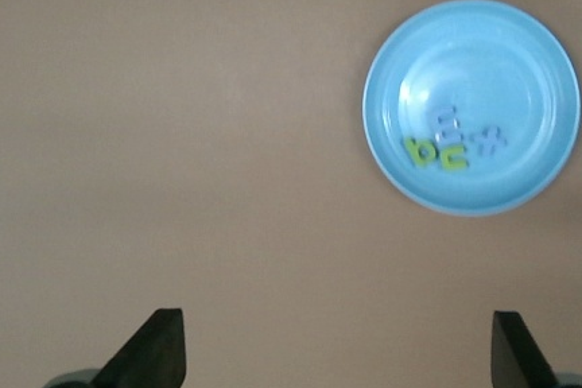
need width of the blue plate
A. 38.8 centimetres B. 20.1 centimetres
B.
